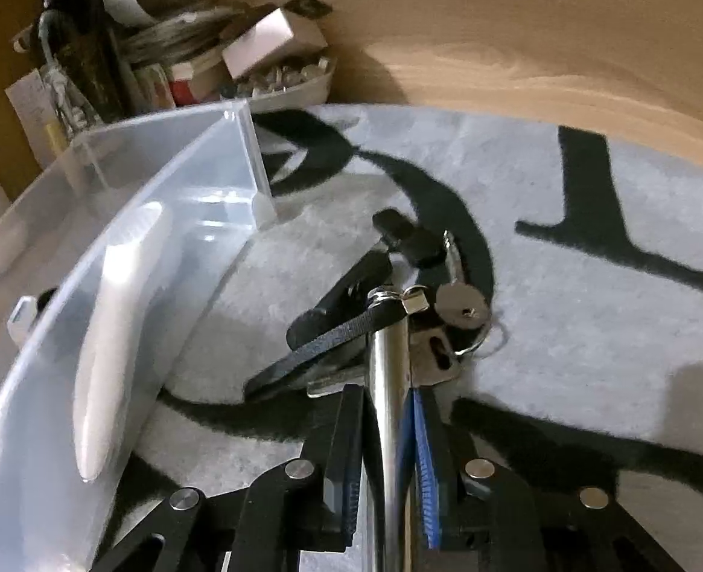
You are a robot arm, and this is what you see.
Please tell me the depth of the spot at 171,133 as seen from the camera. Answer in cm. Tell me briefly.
19.2 cm, roughly.
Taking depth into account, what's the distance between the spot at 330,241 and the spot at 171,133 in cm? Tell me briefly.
Around 12.0 cm, point to point.
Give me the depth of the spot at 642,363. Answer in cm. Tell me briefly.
Depth: 12.6 cm.
